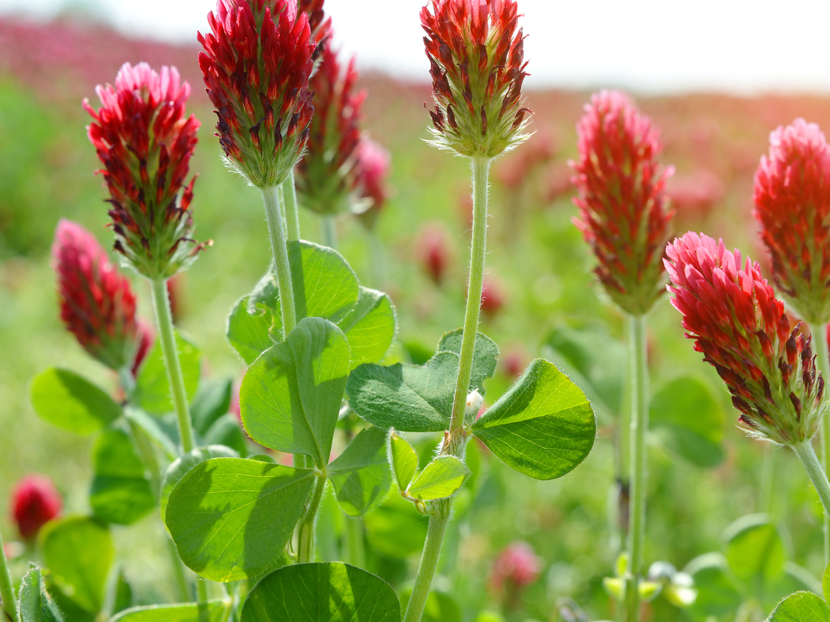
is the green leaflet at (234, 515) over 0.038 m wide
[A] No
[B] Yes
[A] No
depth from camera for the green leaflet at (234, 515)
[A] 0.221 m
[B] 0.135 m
[B] 0.135 m
